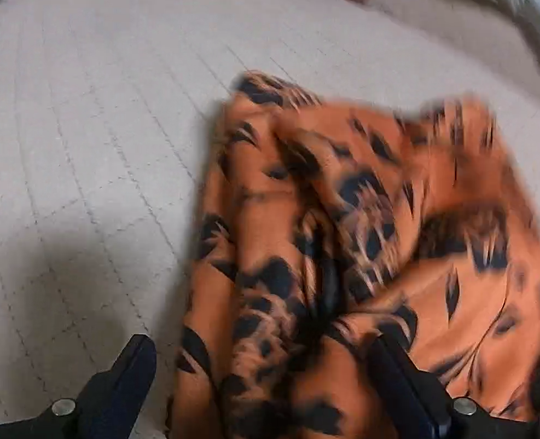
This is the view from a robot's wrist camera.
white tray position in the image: no white tray in view
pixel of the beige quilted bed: (42, 159)
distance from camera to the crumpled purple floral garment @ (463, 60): no crumpled purple floral garment in this image
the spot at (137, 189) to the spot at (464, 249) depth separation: 5.9cm
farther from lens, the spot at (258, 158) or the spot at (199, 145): the spot at (199, 145)
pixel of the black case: not visible
